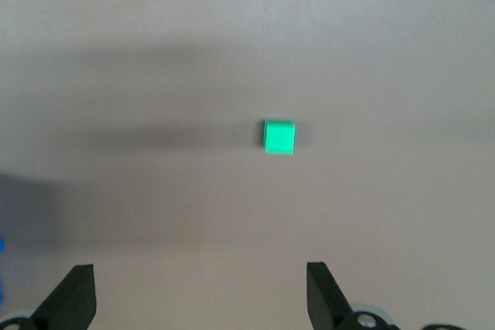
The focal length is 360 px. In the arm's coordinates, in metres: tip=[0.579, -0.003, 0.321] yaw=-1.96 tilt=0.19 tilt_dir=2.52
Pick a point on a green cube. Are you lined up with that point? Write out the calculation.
Green cube: pixel (280, 131)
Spot straight below the gripper: (225, 110)
Offset right in the picture ≈ 0.070 m
Offset up in the picture ≈ -0.022 m
Picture right, in the arm's axes = (cos(yaw), sin(yaw)) = (cos(-1.96), sin(-1.96)) = (-0.379, -0.925)
Picture up, in the arm's axes = (-sin(yaw), cos(yaw)) = (0.925, -0.379)
Move = offset right × picture right + offset up × picture up = 0.070 × (-0.379, -0.925) + (-0.022) × (0.925, -0.379) = (-0.047, -0.056) m
Goal = tip + move = (0.579, -0.003) + (-0.047, -0.056) = (0.532, -0.059) m
Length of the move = √((-0.047)² + (-0.056)²) = 0.073 m
Lined up (within 0.02 m)? 0.073 ≥ 0.02, so no
